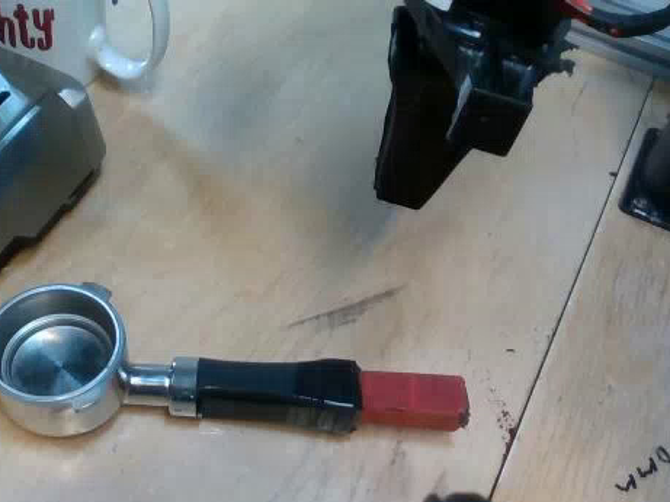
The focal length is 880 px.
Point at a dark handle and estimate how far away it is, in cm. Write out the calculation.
Location: (308, 393)
Edges: (196, 395), (361, 396)
Size in pixels = sqrt((361 - 196)^2 + (396 - 395)^2) = 165 px
Actual size ≈ 7.0 cm
Distance = focal length * actual size / size in pixels = 880 * 7.0 / 165 = 37.3 cm
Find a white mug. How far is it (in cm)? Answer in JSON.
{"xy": [57, 32], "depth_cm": 46.7}
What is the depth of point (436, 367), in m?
0.420
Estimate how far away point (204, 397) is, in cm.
37.6
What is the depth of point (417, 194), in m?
0.378
